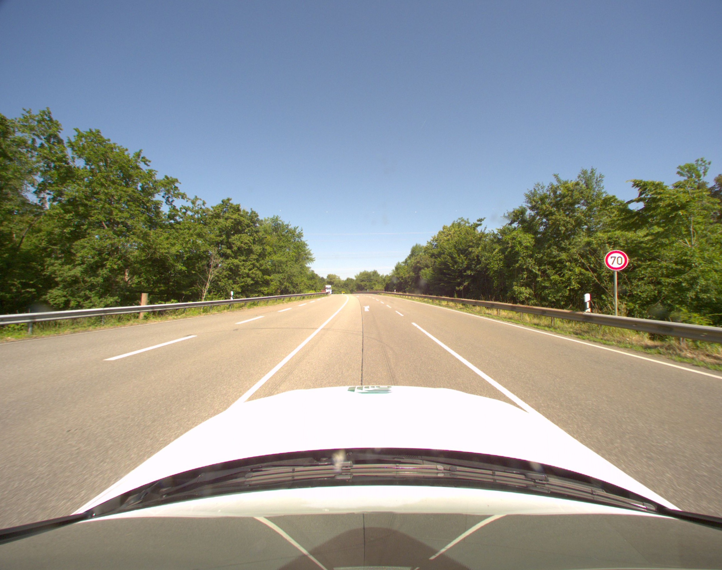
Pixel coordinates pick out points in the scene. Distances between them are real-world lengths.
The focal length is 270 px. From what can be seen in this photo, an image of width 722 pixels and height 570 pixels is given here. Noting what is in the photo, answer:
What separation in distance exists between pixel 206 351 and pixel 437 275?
29.5 m

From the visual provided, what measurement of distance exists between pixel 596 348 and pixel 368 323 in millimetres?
7123

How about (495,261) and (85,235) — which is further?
(85,235)

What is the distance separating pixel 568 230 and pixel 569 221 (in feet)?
3.46

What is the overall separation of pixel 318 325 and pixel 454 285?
27.1m

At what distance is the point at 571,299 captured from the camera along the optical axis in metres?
16.5

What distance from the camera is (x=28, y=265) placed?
1954cm

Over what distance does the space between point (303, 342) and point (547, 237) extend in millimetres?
18385

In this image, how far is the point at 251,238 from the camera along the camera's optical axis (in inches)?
1459

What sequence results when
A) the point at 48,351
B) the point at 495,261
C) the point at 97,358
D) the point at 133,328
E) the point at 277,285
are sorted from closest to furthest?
the point at 97,358 < the point at 48,351 < the point at 133,328 < the point at 495,261 < the point at 277,285

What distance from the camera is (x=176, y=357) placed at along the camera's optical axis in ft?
19.8

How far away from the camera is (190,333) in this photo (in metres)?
9.29

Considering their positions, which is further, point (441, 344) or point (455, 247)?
point (455, 247)

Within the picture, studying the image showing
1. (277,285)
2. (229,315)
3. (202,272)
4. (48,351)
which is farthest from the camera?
(277,285)

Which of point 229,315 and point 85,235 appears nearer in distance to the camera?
point 229,315

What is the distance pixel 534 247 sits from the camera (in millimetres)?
17482

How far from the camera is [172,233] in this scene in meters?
26.0

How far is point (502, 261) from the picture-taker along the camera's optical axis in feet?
61.8

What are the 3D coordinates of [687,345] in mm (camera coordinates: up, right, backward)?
(-1363, 7102, -5978)

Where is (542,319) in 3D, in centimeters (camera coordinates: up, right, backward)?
(-143, 707, -1085)

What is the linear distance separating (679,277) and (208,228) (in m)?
37.5

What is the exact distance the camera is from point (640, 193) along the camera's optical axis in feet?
32.1

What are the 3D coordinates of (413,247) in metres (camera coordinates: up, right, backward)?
(8.24, 10.81, -62.06)
